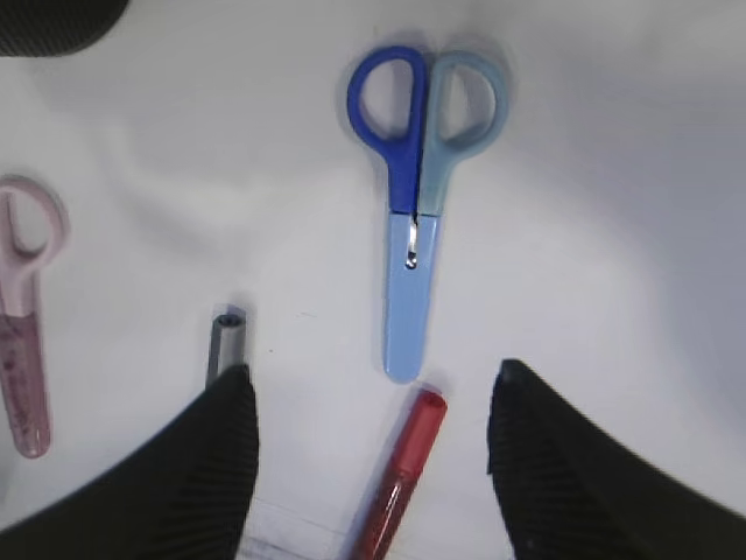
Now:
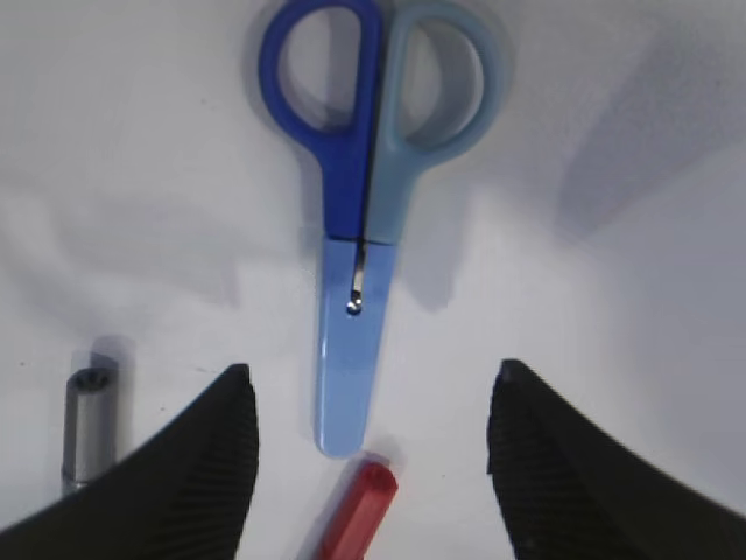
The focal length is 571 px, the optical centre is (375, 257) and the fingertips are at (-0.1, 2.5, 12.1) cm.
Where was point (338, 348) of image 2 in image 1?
[399, 296]
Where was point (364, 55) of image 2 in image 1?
[415, 88]
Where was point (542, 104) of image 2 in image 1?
[538, 116]
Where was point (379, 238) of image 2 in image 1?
[428, 212]
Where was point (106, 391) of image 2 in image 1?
[239, 328]
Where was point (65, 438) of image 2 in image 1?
[210, 359]
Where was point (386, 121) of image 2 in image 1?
[430, 132]
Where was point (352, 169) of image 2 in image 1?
[408, 164]
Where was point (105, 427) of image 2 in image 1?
[237, 352]
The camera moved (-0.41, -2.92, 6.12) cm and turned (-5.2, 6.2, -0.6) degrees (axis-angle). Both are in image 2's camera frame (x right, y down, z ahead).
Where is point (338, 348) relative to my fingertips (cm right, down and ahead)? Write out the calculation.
Same point in image 1: (399, 296)
Lens distortion: small
Without the rotation = (399, 296) rotated by (5.2, -6.2, 0.6) degrees = (337, 244)
Parallax in y = 244 - 348 = -104 px
Pixels from centre = 244 - 257 = -13 px
Depth = (focal length * move down - pixels from centre * move ahead) / parallax = (571 * (-2.92) - (-13) * 6.12) / (-104) = (-1667.32 - (-79.56)) / (-104) = -1587.76 / (-104) = 15.3 cm
Right of the camera = (x - centre x) * depth / focal length = (338 - 375) * 15.3 / 571 = -1.0 cm
Down from the camera = (y - centre y) * depth / focal length = (348 - 257) * 15.3 / 571 = 2.4 cm
From the fingertips = (right, down, depth) - fingertips = (-1.0, 2.4, 15.3) - (-0.1, 2.5, 12.1) = (-0.9, -0.1, 3.2) cm
Would the fingertips close on that exact spot? no
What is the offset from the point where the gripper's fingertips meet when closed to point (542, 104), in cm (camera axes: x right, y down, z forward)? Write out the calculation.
Same point in image 1: (538, 116)
Lens distortion: small
Without the rotation = (538, 116) rotated by (5.2, -6.2, 0.6) degrees = (478, 65)
Parallax in x = 478 - 542 = -64 px
Pixels from centre = 478 - 375 = 103 px
Depth = (focal length * move right - pixels from centre * move ahead) / parallax = (571 * (-0.41) - 103 * 6.12) / (-64) = (-234.11 - 630.36) / (-64) = -864.47 / (-64) = 13.5 cm
Right of the camera = (x - centre x) * depth / focal length = (542 - 375) * 13.5 / 571 = 3.9 cm
Down from the camera = (y - centre y) * depth / focal length = (104 - 257) * 13.5 / 571 = -3.6 cm
From the fingertips = (right, down, depth) - fingertips = (3.9, -3.6, 13.5) - (-0.1, 2.5, 12.1) = (4.0, -6.1, 1.4) cm
Would the fingertips close on that exact spot? no
